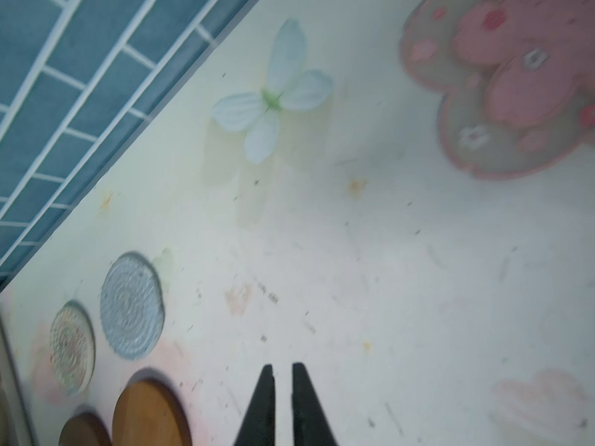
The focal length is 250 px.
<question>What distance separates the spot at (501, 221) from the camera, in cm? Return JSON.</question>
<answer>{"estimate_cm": 14.9}</answer>
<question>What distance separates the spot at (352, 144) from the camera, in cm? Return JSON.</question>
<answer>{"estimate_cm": 18.9}</answer>
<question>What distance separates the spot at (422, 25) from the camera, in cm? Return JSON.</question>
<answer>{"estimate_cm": 17.8}</answer>
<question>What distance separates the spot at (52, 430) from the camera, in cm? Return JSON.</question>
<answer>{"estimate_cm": 32.1}</answer>
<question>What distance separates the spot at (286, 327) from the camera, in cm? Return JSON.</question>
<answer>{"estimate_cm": 19.5}</answer>
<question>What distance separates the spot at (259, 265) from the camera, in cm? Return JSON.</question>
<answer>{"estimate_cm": 21.0}</answer>
